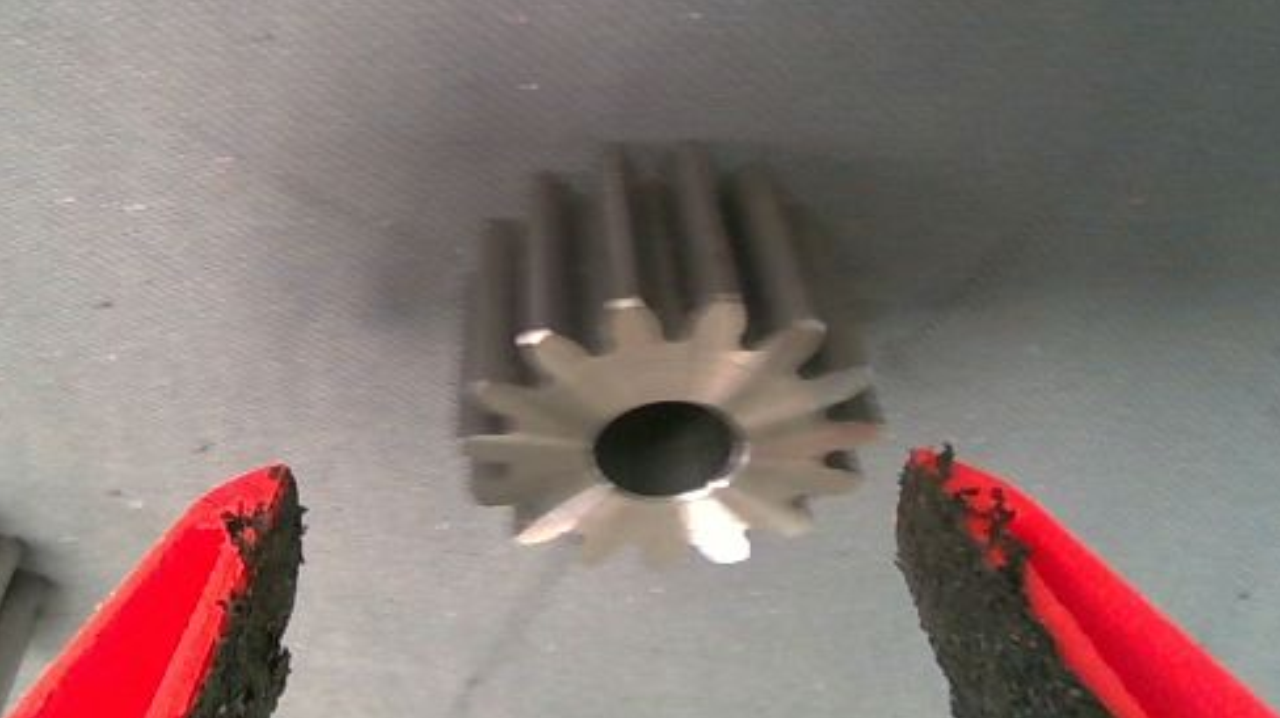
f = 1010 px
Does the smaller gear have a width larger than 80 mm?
no
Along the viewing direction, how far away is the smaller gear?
92 mm
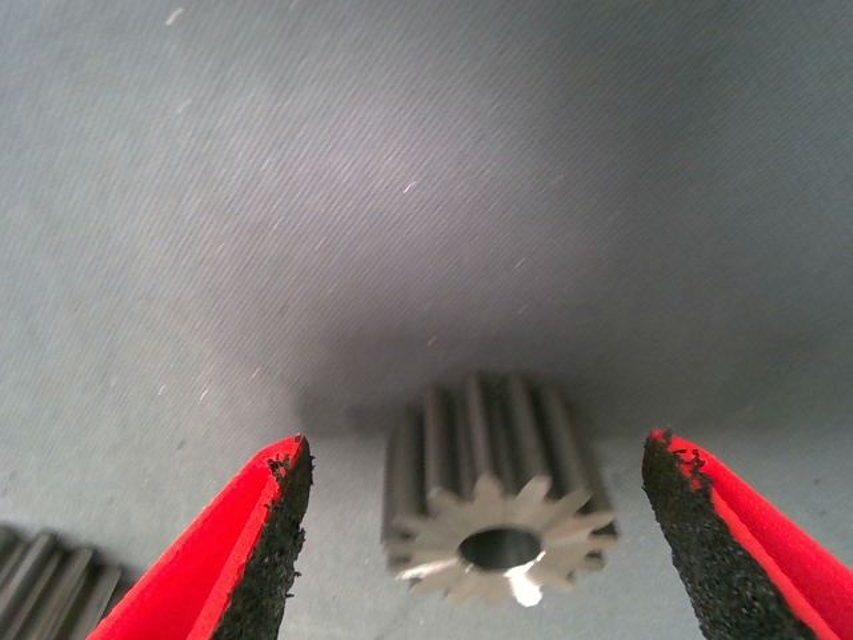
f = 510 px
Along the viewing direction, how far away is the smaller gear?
81 mm
